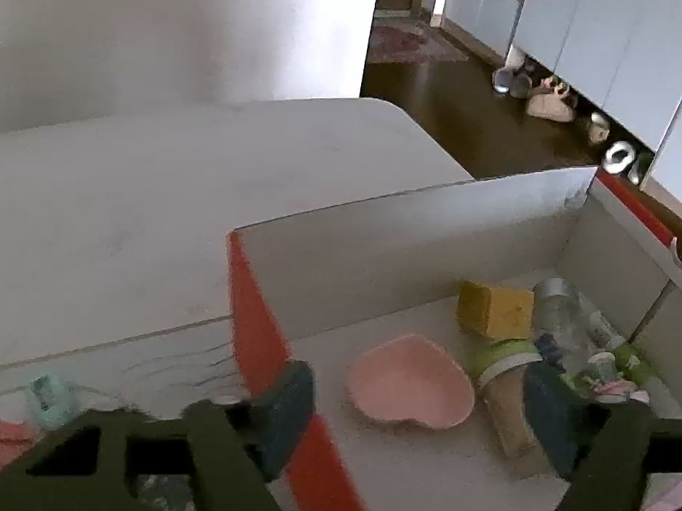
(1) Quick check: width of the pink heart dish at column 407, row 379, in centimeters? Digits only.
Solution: 7.4
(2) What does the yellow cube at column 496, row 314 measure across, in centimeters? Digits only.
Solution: 3.1
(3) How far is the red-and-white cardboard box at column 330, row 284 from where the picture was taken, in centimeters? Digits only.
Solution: 32.9
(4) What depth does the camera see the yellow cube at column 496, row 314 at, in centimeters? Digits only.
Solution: 32.2
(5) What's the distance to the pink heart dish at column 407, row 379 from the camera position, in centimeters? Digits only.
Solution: 32.0
